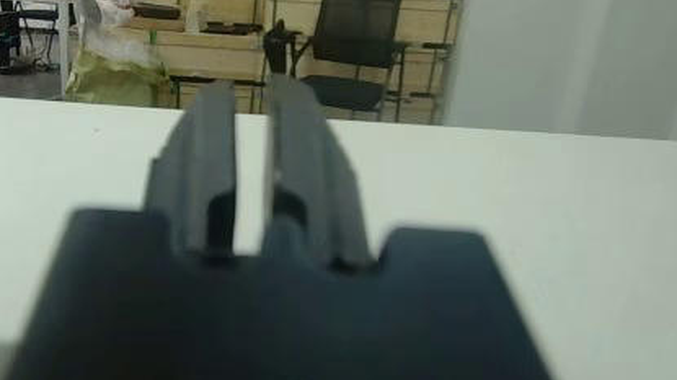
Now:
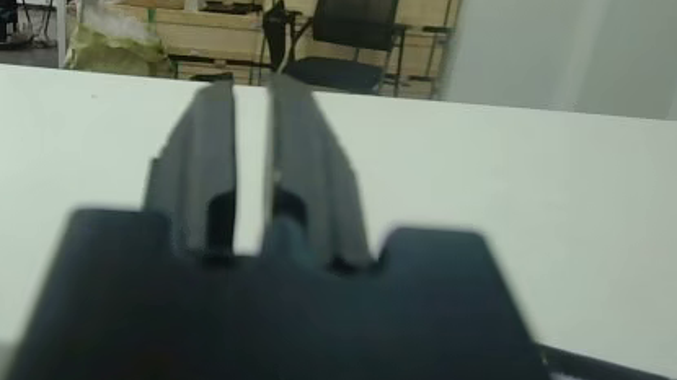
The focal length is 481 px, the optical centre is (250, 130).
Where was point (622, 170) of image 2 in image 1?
[628, 196]
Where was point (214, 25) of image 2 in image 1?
[215, 46]
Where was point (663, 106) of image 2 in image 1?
[666, 119]
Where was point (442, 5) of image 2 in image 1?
[442, 22]
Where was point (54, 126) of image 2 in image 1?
[57, 162]
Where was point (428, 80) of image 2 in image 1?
[429, 96]
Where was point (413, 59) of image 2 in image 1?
[414, 76]
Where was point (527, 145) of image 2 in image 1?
[532, 172]
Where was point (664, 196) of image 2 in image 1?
[672, 224]
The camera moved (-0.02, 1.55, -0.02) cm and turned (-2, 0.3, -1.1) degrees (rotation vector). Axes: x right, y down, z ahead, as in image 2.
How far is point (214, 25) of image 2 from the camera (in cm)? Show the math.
Same point in image 1: (215, 46)
Lens distortion: small
Without the rotation = (215, 46) rotated by (2, -0.3, 1.1) degrees = (214, 28)
Parallax in y = 28 - 25 = 3 px, too small to triangulate
Depth by eye ≈ 266.1 cm
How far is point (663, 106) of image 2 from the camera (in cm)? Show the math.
Same point in image 1: (666, 119)
Lens distortion: small
Without the rotation = (666, 119) rotated by (2, -0.3, 1.1) degrees = (662, 110)
Parallax in y = 110 - 106 = 4 px, too small to triangulate
Depth by eye ≈ 209.6 cm
